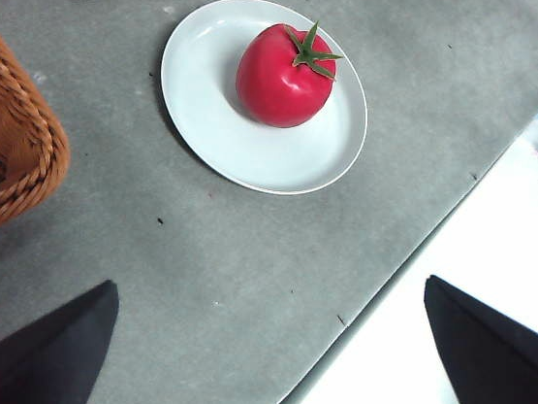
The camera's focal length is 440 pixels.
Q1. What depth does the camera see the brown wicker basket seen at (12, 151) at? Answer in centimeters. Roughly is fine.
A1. 27 cm

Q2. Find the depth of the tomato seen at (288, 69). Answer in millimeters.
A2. 331 mm

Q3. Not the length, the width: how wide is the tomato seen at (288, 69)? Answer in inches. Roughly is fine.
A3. 3 in

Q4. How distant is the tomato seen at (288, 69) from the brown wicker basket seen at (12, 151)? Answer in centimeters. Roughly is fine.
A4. 19 cm

